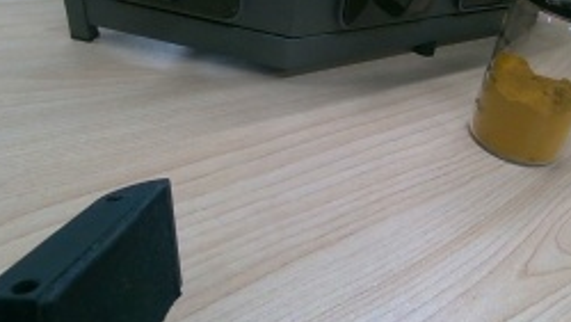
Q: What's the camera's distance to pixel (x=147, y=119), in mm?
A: 264
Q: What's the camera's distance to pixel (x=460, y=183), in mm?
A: 247
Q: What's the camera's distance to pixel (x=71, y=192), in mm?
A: 218
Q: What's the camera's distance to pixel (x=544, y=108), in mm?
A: 241
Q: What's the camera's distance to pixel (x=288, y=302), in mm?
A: 182
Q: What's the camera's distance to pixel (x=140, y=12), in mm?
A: 304
